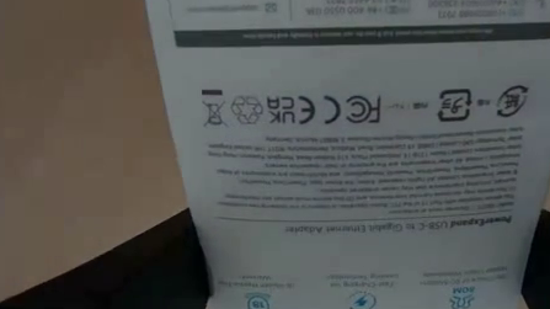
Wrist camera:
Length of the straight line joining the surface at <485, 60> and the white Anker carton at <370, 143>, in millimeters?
24

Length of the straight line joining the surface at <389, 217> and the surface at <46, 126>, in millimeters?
131

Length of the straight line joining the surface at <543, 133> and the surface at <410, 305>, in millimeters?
46

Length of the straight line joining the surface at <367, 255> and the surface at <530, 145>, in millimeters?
38

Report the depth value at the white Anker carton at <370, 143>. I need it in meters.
0.072

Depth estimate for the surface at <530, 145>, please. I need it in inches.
2.7

